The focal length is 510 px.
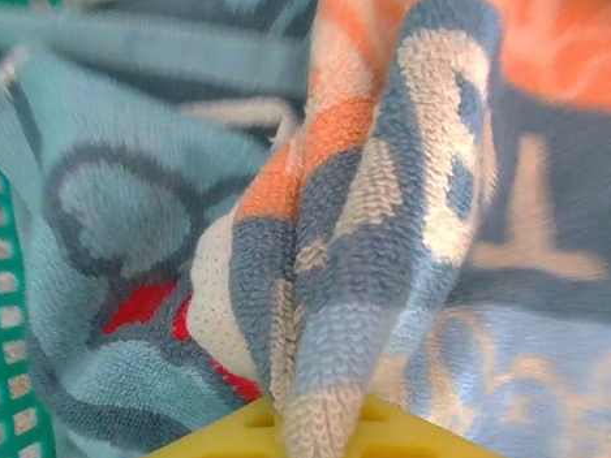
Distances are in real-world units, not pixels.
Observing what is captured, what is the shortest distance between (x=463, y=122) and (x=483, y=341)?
6.4 cm

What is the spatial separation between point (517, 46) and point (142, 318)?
0.13 m

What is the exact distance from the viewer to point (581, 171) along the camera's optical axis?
0.14 metres

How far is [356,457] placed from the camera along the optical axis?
70mm

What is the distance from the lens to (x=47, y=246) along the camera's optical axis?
13.0cm

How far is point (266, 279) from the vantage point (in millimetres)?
88

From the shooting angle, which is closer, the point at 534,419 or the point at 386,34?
the point at 386,34

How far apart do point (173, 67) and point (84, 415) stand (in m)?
0.10

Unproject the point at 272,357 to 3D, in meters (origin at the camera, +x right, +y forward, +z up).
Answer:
(-0.005, 0.082, -0.021)

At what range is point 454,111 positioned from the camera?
0.271 ft

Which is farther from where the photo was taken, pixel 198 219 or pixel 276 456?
pixel 198 219

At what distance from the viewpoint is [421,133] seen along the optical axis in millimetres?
81

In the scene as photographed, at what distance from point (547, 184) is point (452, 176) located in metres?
0.07

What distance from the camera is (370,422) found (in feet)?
0.26

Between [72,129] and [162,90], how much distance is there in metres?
0.03

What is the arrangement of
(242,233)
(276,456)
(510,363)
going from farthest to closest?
(510,363), (242,233), (276,456)

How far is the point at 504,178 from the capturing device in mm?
139

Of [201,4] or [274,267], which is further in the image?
[201,4]

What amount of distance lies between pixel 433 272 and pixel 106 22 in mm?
114

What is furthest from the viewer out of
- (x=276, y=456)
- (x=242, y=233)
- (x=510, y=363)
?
(x=510, y=363)

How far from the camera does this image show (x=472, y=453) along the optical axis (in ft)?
0.23

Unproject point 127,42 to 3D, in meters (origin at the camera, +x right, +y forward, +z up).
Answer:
(-0.049, 0.139, 0.051)

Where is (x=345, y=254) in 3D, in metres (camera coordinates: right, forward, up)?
(0.006, 0.077, -0.004)
